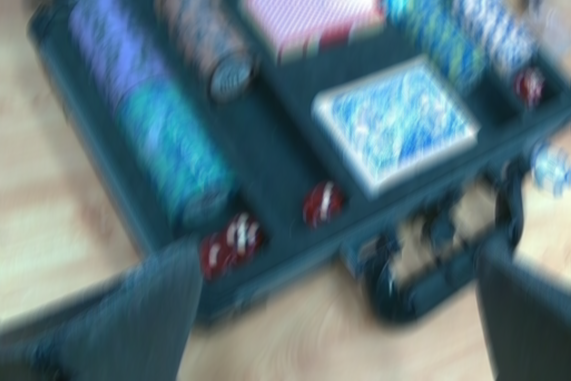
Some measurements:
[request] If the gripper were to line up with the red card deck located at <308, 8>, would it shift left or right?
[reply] left
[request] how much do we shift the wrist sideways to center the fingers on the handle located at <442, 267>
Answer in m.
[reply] 0.064 metres to the right
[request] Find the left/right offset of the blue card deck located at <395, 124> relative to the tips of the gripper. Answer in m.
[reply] 0.034 metres to the right
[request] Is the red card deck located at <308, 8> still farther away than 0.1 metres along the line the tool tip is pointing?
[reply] yes
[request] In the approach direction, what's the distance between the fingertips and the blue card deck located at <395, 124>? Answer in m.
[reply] around 0.141 metres
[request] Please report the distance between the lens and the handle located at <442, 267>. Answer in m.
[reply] around 0.302 metres
